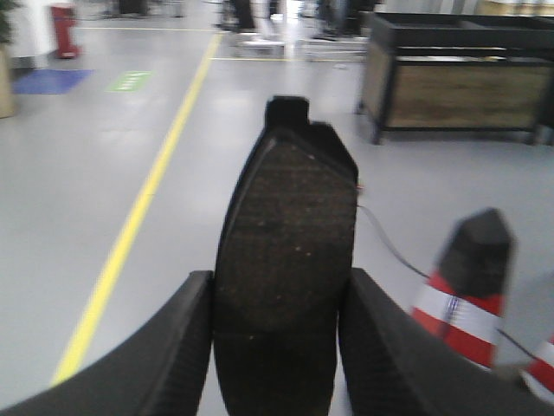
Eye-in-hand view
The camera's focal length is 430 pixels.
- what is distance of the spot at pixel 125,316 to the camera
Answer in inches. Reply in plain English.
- In this image, the depth of the spot at pixel 125,316 is roughly 58.8 inches.
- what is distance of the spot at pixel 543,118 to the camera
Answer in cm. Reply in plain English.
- In camera coordinates, the spot at pixel 543,118 has a depth of 288.1 centimetres.
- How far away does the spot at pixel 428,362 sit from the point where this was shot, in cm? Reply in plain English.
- The camera is separated from the spot at pixel 428,362 by 7.3 centimetres.
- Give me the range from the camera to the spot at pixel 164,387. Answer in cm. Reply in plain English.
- The distance between the lens and the spot at pixel 164,387 is 7.0 centimetres.
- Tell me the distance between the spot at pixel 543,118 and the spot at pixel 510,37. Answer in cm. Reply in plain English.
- Going straight from the spot at pixel 543,118 to the spot at pixel 510,37 covers 63.2 centimetres.
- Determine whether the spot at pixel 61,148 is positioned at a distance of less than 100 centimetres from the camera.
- no
